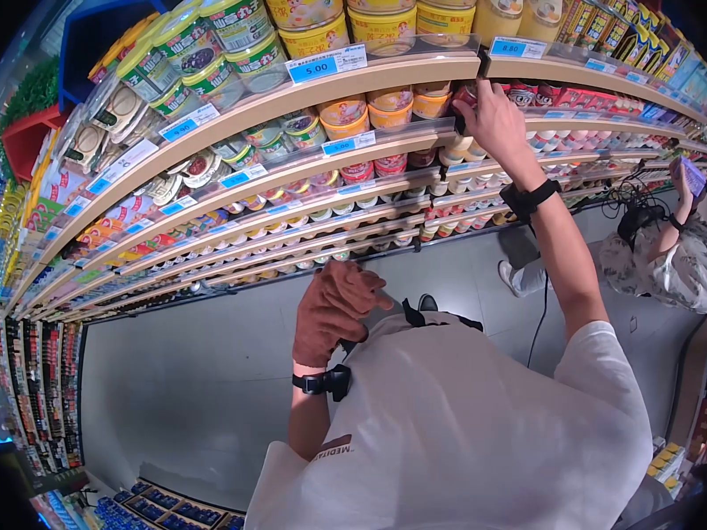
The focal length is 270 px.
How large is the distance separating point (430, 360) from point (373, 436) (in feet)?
0.48

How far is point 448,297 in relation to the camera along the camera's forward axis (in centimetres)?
146.4

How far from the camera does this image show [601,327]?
237mm

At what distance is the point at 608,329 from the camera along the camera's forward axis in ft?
0.76

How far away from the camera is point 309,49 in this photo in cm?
24.4

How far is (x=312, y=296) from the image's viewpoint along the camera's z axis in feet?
1.47

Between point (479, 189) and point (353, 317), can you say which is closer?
point (353, 317)

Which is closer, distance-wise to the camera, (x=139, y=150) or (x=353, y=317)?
(x=139, y=150)

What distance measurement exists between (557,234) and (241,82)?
482 mm

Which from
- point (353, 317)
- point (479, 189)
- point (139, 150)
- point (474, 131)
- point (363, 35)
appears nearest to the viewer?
point (363, 35)

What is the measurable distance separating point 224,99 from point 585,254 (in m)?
0.55

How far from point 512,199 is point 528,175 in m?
0.07

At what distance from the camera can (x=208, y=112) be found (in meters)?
0.28

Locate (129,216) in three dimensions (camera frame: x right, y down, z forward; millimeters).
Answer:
(-516, -110, 457)

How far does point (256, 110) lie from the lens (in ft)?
0.99

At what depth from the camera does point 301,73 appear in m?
0.26

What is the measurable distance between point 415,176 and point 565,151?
0.50 meters

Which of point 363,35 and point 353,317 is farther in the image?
point 353,317

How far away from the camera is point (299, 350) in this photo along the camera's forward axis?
44.9cm

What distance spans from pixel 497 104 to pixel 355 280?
386 millimetres

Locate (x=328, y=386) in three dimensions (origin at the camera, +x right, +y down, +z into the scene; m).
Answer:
(-0.046, 0.223, 0.460)

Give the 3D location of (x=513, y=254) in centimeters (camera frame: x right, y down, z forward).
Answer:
(88.0, -5.4, 131.0)

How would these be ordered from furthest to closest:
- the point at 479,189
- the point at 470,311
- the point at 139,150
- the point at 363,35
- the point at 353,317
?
1. the point at 470,311
2. the point at 479,189
3. the point at 353,317
4. the point at 139,150
5. the point at 363,35
